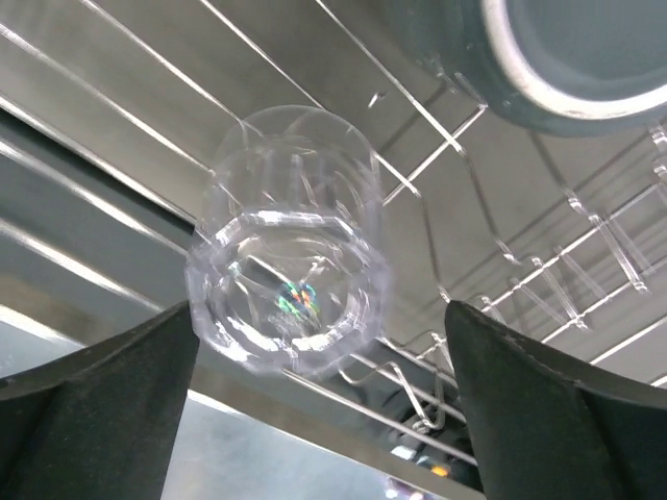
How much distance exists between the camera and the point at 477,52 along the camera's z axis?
3.75 inches

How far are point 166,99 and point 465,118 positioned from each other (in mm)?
152

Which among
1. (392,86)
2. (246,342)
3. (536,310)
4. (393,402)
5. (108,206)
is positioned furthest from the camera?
(393,402)

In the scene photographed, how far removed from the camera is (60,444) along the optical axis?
2.77 inches

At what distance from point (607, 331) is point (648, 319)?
3.3 centimetres

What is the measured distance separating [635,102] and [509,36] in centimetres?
3.8

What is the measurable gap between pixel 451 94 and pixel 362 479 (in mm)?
378

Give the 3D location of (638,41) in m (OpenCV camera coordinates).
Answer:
(0.070, -0.049, 0.093)

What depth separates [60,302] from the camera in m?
0.144

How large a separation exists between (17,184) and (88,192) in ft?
0.118

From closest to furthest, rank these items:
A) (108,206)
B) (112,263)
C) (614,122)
(614,122) → (108,206) → (112,263)

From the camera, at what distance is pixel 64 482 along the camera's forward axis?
72 mm

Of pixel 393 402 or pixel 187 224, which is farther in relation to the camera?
pixel 393 402

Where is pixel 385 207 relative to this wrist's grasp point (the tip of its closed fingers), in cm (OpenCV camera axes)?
(3.4, -4.7, 9.1)

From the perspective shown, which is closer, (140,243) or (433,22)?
(433,22)

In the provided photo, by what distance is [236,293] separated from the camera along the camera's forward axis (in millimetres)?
128

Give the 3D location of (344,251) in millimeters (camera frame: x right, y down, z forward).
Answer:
(3, -1, 126)

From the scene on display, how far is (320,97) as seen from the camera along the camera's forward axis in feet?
0.663

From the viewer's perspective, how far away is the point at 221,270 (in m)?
0.124

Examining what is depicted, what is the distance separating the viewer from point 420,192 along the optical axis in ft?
0.778

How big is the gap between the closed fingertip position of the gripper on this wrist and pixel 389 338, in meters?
0.164

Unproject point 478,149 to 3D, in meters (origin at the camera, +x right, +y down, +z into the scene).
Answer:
(0.080, -0.058, 0.225)

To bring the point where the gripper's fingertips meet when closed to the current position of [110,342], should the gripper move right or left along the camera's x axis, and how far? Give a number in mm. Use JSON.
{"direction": "left", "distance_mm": 51}

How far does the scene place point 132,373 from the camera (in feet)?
0.316

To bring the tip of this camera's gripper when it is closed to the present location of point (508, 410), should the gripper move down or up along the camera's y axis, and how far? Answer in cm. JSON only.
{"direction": "down", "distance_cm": 1.8}

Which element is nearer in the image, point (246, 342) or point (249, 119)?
point (246, 342)

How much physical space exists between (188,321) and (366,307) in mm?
58
